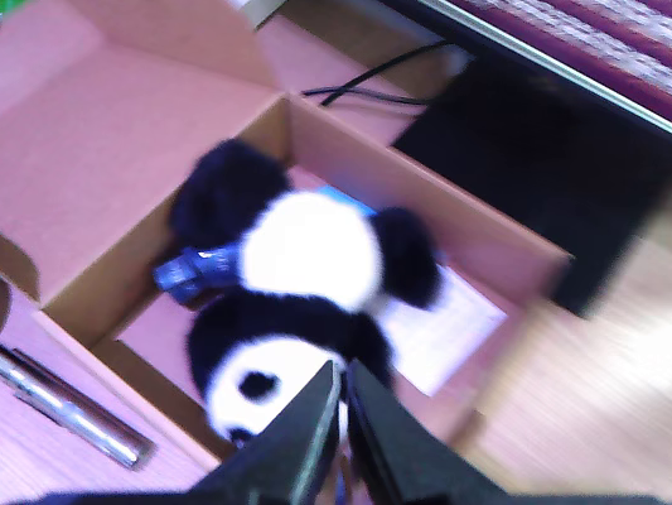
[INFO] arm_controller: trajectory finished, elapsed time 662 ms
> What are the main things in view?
Panda toy, cardboard box, blue object, white paper, metallic cylinder, black cable, gripper
> Quick one: depth of pixel x=66, y=143?
roughly 14.5 inches
> does the panda toy at x=300, y=255 sit further than 6.4 inches away from the lens
yep
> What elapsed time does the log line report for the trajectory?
662 ms
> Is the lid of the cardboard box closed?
No, it's open
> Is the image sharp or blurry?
Blurry
